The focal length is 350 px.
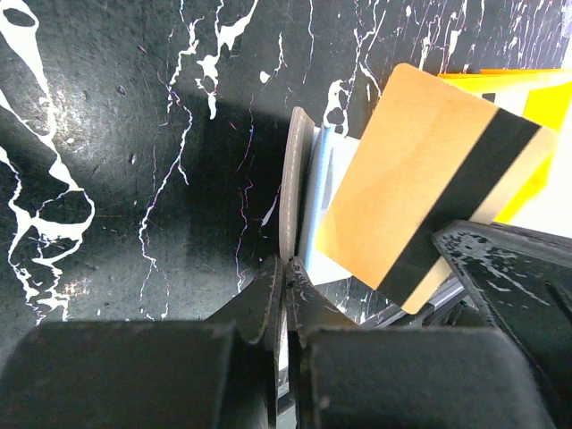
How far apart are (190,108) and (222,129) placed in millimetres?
18

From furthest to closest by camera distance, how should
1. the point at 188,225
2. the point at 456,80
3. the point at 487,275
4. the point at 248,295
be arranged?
the point at 456,80 > the point at 188,225 > the point at 487,275 > the point at 248,295

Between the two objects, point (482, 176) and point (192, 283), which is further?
point (192, 283)

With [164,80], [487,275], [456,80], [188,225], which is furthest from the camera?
[456,80]

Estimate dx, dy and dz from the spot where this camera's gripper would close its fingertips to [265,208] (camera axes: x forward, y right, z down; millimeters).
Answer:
(49, -10, -24)

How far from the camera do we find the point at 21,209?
11.8 cm

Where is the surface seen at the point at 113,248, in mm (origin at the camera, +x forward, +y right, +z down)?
(144, -72, 13)

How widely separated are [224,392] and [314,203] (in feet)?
0.376

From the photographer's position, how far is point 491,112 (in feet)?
0.352

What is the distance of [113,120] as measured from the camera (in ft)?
0.427

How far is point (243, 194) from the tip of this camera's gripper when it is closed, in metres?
0.051

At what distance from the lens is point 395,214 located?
0.443ft

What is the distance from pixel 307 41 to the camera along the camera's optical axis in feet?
0.602

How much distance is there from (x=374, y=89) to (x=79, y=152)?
0.186 metres

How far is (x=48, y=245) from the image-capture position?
0.416 feet

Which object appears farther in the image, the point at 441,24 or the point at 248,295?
the point at 441,24

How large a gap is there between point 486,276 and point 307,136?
84mm

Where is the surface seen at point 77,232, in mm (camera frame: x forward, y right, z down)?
(132, -80, 6)

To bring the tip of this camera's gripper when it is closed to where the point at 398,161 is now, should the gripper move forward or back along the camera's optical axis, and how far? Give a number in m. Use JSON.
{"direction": "back", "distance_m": 0.021}

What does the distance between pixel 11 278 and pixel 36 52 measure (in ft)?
0.253

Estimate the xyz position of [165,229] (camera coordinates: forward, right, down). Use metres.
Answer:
(0.158, -0.055, 0.005)

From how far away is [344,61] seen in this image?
0.681ft

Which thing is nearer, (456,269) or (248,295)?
(248,295)

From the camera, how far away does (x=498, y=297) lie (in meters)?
0.118

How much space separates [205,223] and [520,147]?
0.133 metres

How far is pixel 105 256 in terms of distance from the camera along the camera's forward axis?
14.3 cm

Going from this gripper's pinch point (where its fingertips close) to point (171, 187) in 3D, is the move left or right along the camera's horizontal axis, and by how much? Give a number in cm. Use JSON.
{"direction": "left", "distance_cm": 4.9}
